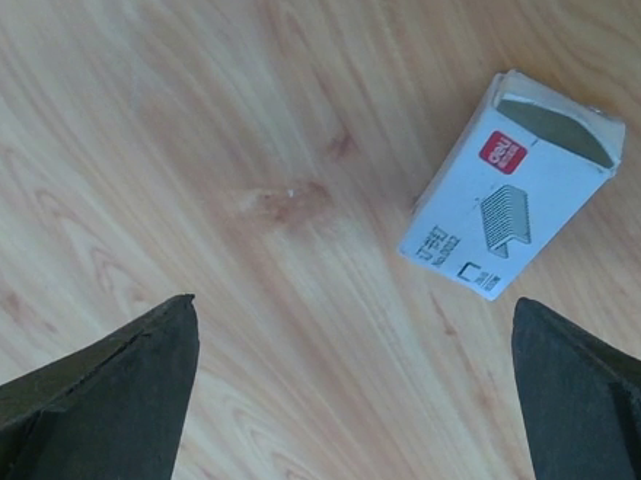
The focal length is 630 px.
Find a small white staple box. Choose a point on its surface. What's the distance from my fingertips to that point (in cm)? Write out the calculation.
Where the fingertips would meet: at (355, 312), depth ≈ 14.9 cm
Small white staple box: at (532, 160), depth ≈ 13.4 cm
Ahead = object depth − fingertip depth = 13.4 − 14.9 = -1.5 cm
Right of the fingertips ≈ 3.8 cm
Down from the fingertips ≈ -3.4 cm
Distance = √(ahead² + right² + down²) = √((-1.5)² + 3.8² + (-3.4)²) = 5.3 cm
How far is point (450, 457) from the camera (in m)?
0.26
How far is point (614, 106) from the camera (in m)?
0.14
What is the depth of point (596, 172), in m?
0.13
